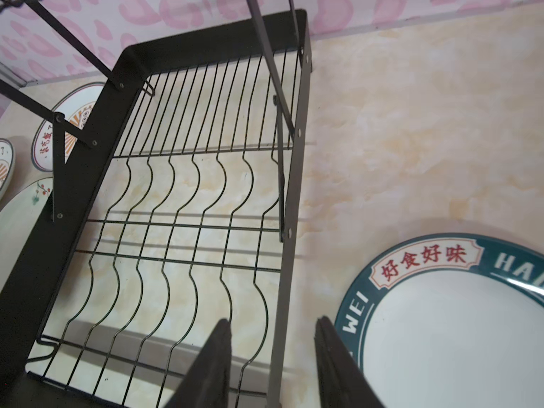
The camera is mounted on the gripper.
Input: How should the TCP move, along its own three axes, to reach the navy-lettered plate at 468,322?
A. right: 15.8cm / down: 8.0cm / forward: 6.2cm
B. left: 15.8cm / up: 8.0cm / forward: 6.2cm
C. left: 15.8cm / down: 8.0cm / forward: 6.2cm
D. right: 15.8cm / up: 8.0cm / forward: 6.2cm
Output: A.
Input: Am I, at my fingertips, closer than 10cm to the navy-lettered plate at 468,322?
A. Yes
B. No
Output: B.
